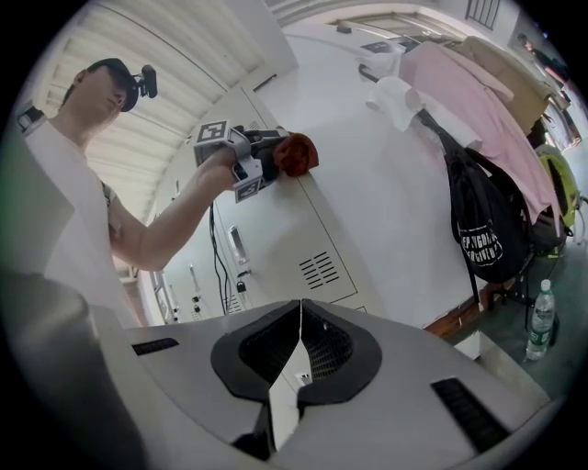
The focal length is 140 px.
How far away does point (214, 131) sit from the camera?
0.635 ft

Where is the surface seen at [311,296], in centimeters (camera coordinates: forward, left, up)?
(27.3, -3.0, -13.0)

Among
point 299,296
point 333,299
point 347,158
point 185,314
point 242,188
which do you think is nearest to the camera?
point 242,188

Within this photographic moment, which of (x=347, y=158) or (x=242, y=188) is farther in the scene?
(x=347, y=158)

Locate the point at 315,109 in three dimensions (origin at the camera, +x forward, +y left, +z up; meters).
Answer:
(0.760, -0.123, 0.851)

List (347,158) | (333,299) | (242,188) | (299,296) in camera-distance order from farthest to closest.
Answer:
(347,158), (299,296), (333,299), (242,188)

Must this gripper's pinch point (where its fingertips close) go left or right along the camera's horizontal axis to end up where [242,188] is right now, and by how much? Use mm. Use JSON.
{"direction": "left", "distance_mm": 89}

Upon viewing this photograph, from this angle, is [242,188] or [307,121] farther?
[307,121]

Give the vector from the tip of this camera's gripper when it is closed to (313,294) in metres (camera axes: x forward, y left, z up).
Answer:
(0.165, -0.040, -0.072)

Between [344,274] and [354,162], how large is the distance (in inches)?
25.76

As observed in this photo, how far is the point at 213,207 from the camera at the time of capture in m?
0.403

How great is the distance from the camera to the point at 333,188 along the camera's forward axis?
2.314 feet

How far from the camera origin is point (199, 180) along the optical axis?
0.664ft

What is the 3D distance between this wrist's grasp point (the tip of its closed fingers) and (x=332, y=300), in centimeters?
18.7

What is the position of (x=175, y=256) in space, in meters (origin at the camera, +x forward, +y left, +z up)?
(0.513, 0.564, -0.105)

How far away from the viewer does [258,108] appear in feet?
1.186

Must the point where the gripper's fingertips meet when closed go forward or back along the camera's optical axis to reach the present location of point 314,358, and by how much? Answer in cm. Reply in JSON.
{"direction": "back", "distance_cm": 2.5}

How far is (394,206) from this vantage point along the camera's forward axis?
0.589 m

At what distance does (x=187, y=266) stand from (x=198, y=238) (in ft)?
0.484

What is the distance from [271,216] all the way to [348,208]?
48.8 cm

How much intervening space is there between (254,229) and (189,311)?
512 millimetres

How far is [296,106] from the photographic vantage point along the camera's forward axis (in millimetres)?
818

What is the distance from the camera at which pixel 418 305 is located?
20.35 inches

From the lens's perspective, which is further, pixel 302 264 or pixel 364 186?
pixel 364 186

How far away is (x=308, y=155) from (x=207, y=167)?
0.198m

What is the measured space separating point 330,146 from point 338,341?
881mm

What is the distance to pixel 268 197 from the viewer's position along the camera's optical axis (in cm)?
32.2
